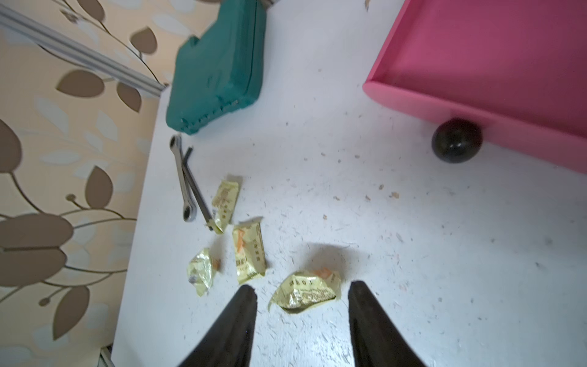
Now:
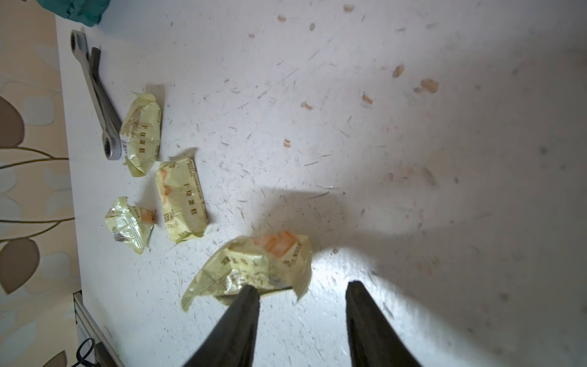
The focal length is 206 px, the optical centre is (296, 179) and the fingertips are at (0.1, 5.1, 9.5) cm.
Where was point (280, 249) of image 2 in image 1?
[324, 276]
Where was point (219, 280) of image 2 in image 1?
[287, 296]
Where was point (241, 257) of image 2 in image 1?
[302, 280]
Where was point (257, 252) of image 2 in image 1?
[312, 275]
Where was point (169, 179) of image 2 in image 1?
[246, 236]
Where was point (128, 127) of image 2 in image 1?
[218, 201]
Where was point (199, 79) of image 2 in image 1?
[269, 177]
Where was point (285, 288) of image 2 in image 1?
[327, 297]
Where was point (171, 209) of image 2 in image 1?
[245, 256]
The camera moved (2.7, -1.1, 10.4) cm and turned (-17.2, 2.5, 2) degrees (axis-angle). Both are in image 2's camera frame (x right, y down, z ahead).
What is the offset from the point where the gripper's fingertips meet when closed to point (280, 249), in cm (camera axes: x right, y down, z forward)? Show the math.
In image 1: (324, 276)
Lens distortion: small, but non-square pixels can throw off triangulation
Depth ≈ 10.1 cm
Right of the camera ≈ -0.8 cm
Down from the camera ≈ 3.2 cm
Offset = (right, down, depth) - fingertips = (-0.8, 3.2, 10.1) - (0.1, 5.1, 9.5) = (-0.9, -1.9, 0.6) cm
Between the fingers? maybe
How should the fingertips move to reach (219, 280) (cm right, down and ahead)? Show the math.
In image 1: (287, 296)
Lens distortion: small
With the camera's turn undone = (287, 296) rotated by (17.2, -2.5, -2) degrees = (282, 225)
Disparity in x = 282 - 219 = 63 px
Pixels from centre = 282 - 296 = -14 px
Depth = (focal length * move right - pixels from centre * move ahead) / disparity = (206 * 2.7 - (-14) * 10.4) / 63 = (556.2 - (-145.6)) / 63 = 701.8 / 63 = 11.1 cm
Right of the camera ≈ -4.2 cm
Down from the camera ≈ 5.1 cm
Offset = (right, down, depth) - fingertips = (-4.2, 5.1, 11.1) - (0.1, 5.1, 9.5) = (-4.3, 0.0, 1.6) cm
Between the fingers? maybe
